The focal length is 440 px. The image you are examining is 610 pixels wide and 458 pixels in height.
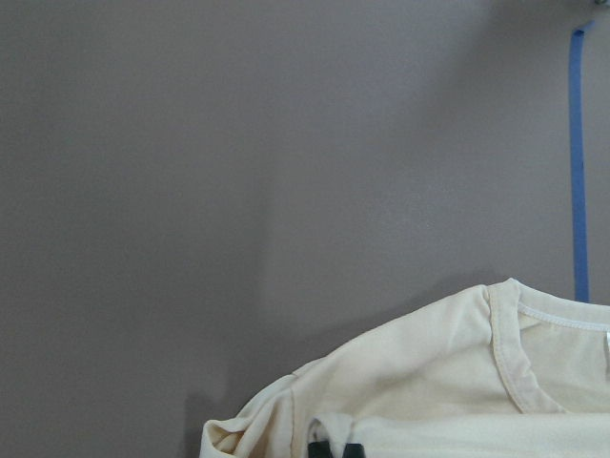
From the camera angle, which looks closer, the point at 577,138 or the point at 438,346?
the point at 438,346

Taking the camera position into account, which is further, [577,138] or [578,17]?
[578,17]

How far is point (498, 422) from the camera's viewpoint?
0.705ft

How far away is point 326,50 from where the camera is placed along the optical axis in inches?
10.48

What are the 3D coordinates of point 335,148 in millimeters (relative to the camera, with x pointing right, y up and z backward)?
(17, 47, -252)

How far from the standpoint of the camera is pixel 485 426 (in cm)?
21.3

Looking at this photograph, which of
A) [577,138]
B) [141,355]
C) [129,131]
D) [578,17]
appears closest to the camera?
[141,355]

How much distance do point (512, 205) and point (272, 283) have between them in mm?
155

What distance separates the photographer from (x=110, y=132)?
22.6 cm

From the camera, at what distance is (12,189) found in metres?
0.21

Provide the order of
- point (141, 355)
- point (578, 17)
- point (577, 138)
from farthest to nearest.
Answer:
point (578, 17)
point (577, 138)
point (141, 355)

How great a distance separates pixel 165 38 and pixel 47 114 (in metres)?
0.07

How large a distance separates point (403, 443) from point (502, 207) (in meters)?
0.15

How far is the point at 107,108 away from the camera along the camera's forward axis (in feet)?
0.75

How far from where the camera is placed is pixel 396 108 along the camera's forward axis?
0.877 ft

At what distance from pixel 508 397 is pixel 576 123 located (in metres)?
0.19

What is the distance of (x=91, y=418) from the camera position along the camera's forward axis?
7.62 inches

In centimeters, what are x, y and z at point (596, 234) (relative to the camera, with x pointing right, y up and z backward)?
(18.3, -0.2, -27.9)

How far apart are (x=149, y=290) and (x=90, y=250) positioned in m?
0.03

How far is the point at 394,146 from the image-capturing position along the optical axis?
0.856 ft

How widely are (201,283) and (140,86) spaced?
11.0 centimetres

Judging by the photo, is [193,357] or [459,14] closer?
[193,357]

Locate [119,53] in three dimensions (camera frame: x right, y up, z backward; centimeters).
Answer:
(-9.9, 9.5, -23.7)
